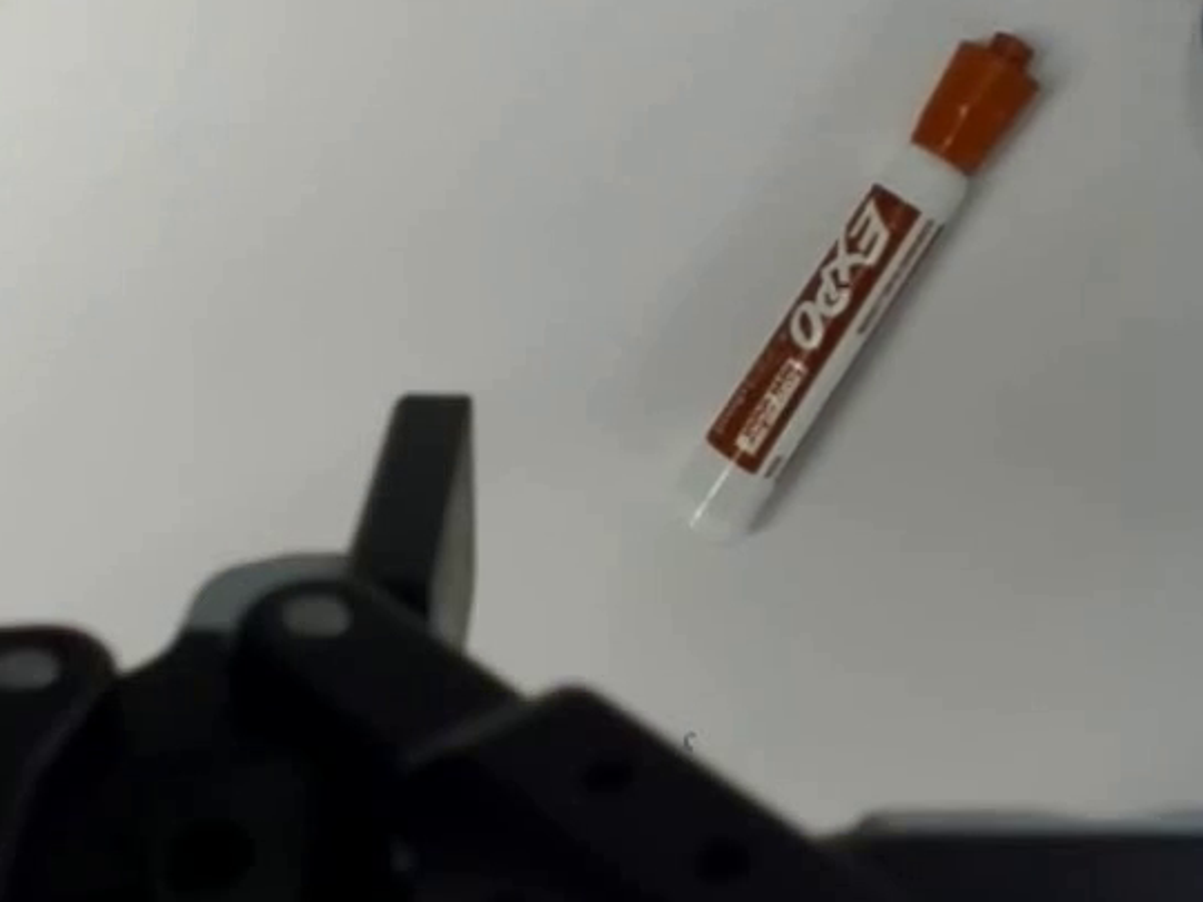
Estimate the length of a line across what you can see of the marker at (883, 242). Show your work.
Physical span: about 12.5 cm
Opposite edges: (697, 526), (1017, 38)
Span in pixels = sqrt((1017 - 697)^2 + (526 - 38)^2) = 584 px
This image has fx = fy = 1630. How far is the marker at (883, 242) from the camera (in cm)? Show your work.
Depth = focal length * physical span / span in pixels = 1630 * 12.5 / 584 = 34.9 cm
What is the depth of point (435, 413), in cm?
15.2
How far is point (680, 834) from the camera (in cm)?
8.6
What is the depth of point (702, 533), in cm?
36.1
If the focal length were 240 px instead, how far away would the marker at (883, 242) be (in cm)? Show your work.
Depth = focal length * physical span / span in pixels = 240 * 12.5 / 584 = 5.1 cm
